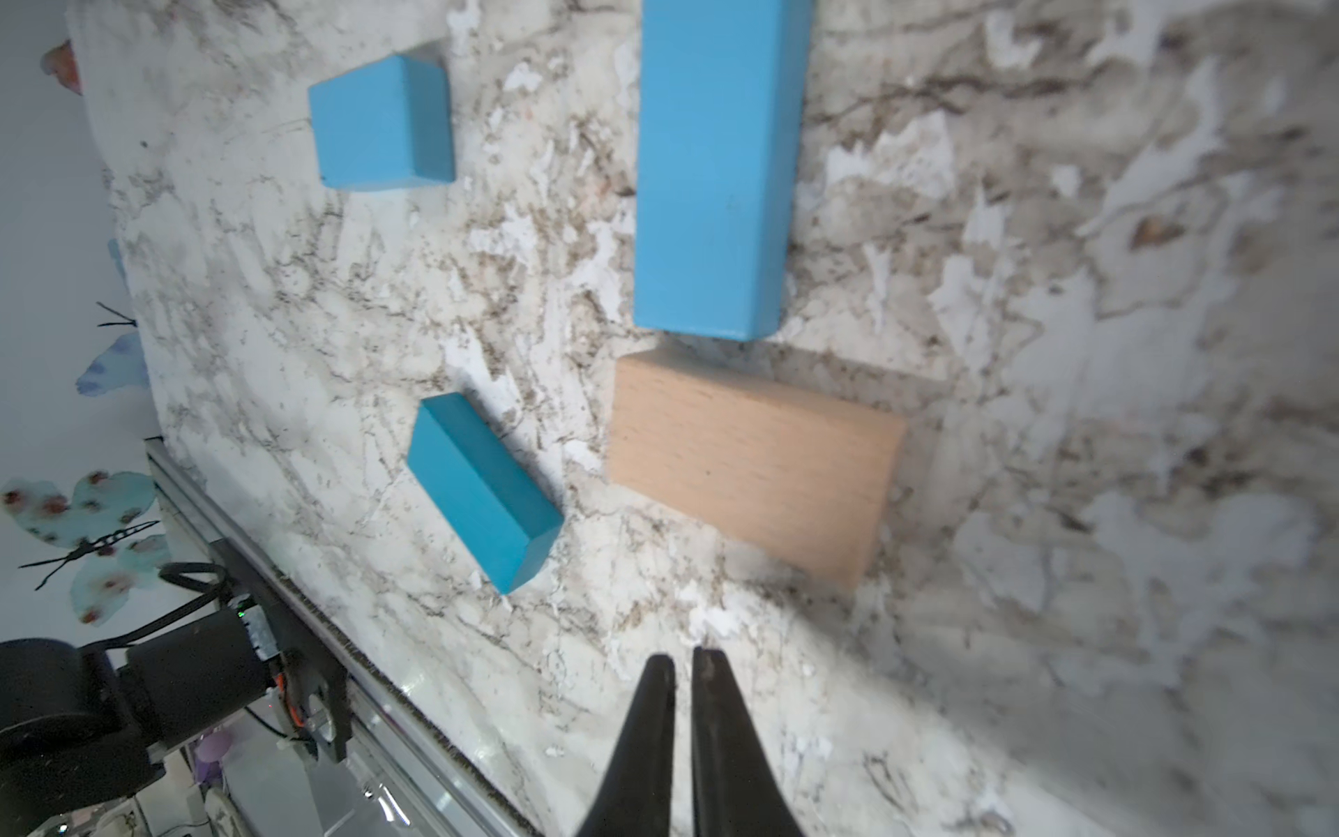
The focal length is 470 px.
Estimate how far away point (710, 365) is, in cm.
10.8
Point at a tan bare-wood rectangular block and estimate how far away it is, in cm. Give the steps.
Pixel: (764, 457)
Edges: (611, 425), (884, 505)
Apparent size = sqrt((884 - 611)^2 + (505 - 425)^2) = 284 px
Actual size ≈ 5.9 cm
Depth = focal length * actual size / apparent size = 470 * 5.9 / 284 = 9.8 cm
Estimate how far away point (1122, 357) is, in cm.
7.1
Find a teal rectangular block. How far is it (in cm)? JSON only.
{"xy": [499, 513], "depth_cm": 14.2}
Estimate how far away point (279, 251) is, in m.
0.225
